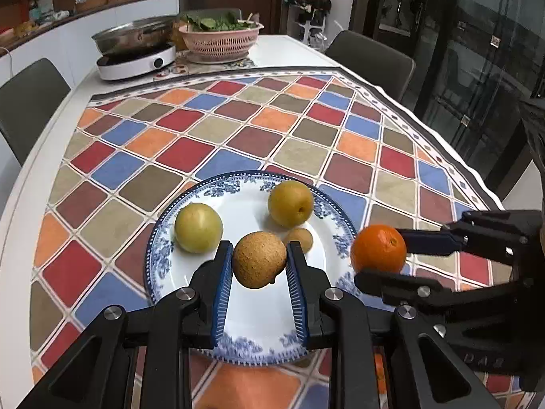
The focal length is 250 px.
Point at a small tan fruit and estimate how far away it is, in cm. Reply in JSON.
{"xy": [260, 252], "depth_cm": 10.5}
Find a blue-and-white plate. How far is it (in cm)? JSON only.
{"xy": [258, 335], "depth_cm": 18.0}
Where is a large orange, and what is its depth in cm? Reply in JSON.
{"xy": [378, 247], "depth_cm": 12.9}
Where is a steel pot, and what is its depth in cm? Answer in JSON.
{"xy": [138, 36], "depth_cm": 48.4}
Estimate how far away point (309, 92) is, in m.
0.525
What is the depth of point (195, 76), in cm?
57.0
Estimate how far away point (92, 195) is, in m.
0.284
